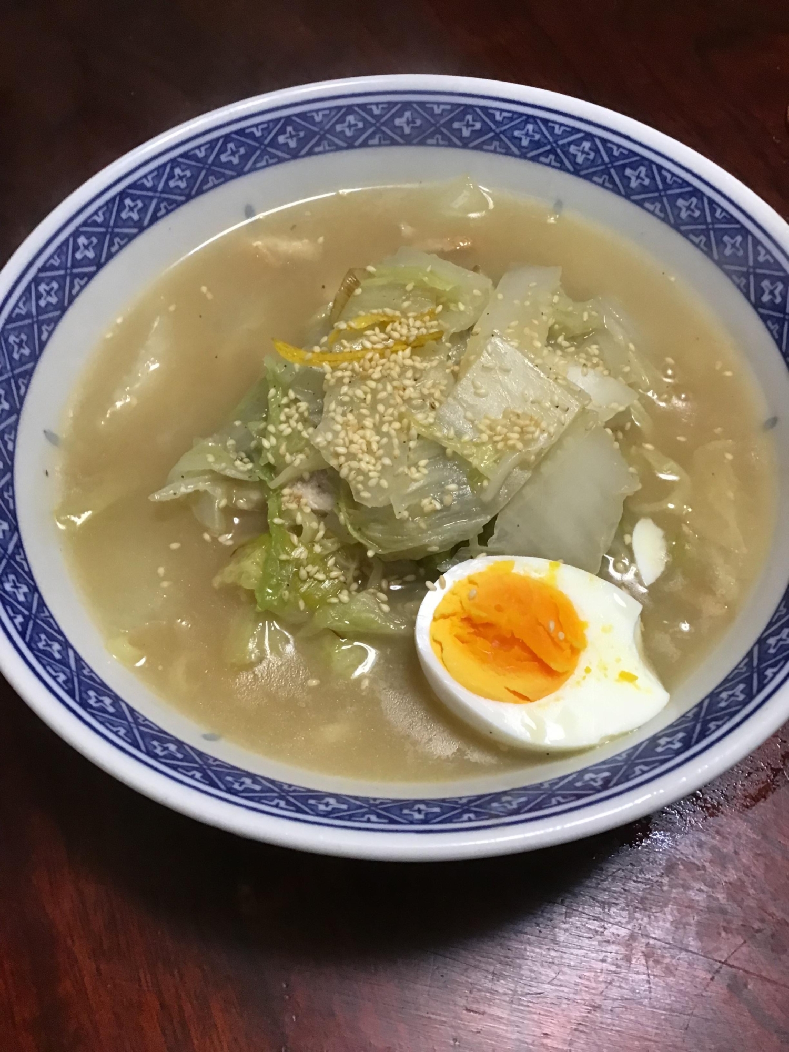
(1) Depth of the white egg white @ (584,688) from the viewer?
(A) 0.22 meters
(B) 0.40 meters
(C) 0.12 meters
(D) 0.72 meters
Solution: A
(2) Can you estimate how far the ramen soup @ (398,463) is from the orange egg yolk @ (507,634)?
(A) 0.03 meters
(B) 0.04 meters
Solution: B
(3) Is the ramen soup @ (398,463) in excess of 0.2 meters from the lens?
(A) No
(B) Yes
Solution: B
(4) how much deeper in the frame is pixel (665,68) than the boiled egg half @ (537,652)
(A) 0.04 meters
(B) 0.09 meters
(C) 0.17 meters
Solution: B
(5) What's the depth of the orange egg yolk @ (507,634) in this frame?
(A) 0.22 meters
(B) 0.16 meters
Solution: A
